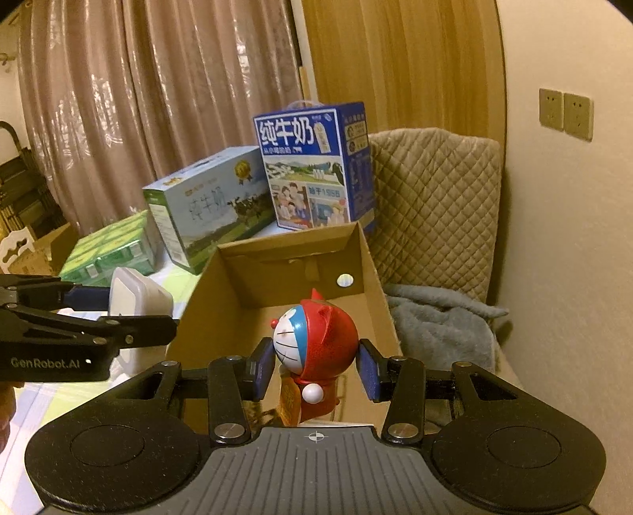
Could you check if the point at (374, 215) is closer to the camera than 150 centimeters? yes
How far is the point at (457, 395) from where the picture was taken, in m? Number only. 0.07
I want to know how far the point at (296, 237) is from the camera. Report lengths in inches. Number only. 16
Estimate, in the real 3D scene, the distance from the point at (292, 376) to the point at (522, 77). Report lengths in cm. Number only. 81
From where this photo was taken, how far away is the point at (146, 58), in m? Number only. 1.03
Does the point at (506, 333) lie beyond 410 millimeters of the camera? yes
